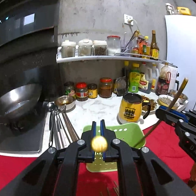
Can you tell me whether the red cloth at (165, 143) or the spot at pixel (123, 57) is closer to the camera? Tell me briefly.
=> Closer: the red cloth at (165, 143)
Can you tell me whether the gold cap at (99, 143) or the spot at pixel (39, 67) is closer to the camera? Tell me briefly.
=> Closer: the gold cap at (99, 143)
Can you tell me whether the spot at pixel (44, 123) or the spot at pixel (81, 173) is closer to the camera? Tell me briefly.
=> Closer: the spot at pixel (81, 173)
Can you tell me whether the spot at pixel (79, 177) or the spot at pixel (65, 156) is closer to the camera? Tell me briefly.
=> Closer: the spot at pixel (65, 156)
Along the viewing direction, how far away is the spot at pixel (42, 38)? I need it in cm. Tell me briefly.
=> 39.5 cm or so.
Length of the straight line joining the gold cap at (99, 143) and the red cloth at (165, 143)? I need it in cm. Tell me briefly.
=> Looks like 38.0 cm.
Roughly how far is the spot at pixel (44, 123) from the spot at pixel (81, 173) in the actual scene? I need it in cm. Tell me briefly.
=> Roughly 31.9 cm.
